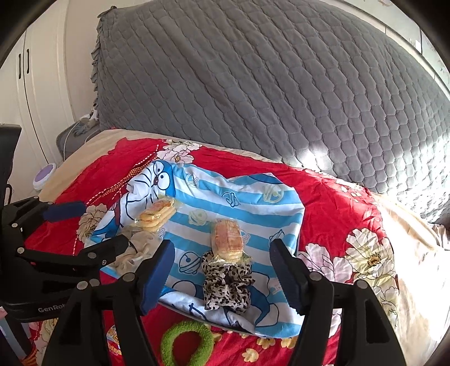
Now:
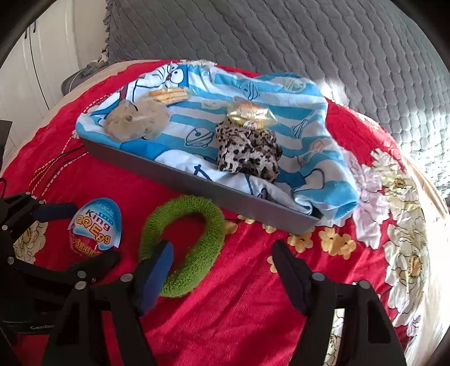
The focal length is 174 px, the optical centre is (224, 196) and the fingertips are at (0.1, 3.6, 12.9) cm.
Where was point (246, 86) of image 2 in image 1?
[228, 196]
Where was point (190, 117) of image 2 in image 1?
[180, 237]
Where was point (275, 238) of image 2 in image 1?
[248, 341]
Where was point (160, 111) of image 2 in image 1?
[153, 242]
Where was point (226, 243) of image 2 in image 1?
[215, 348]
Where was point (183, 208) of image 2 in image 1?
[185, 331]
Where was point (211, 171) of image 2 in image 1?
[201, 308]
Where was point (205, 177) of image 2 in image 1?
[197, 312]
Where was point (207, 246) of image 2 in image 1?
[203, 354]
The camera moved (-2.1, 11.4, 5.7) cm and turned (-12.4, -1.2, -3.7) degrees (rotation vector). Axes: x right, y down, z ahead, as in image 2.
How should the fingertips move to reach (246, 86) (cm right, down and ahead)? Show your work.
In image 1: (228, 196)
Lens distortion: too large to triangulate
Depth by eye: about 23.9 cm
Right of the camera: about 3.6 cm
Down from the camera: about -17.9 cm
Offset = (right, down, depth) - fingertips = (3.6, -17.9, 23.9) - (0.1, 3.6, 12.9) = (3.5, -21.5, 11.0) cm
Would closing now pinch that exact spot? no
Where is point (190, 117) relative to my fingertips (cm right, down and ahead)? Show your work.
In image 1: (180, 237)
Lens distortion: too large to triangulate
Depth by eye: about 22.5 cm
Right of the camera: about -4.8 cm
Down from the camera: about -11.2 cm
Offset = (right, down, depth) - fingertips = (-4.8, -11.2, 22.5) - (0.1, 3.6, 12.9) = (-4.9, -14.8, 9.6) cm
Would closing now pinch that exact spot? no
